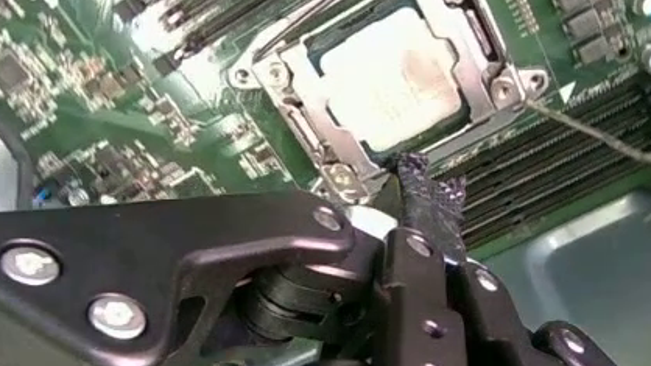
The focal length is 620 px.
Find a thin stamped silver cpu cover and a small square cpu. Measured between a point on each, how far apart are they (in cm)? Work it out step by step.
Thin stamped silver cpu cover: pixel (492, 31), depth ≈ 21.4 cm
Small square cpu: pixel (393, 80), depth ≈ 22.1 cm
Gap in the image plane ≈ 3.7 cm
Depth gap = 22.1 - 21.4 = 0.7 cm
Straight-line distance = √(gap in the image plane² + depth gap²) = √(3.7² + 0.7²) = 3.8 cm
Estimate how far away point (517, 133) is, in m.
0.241
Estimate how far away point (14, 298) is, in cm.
6.6
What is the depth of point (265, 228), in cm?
10.0
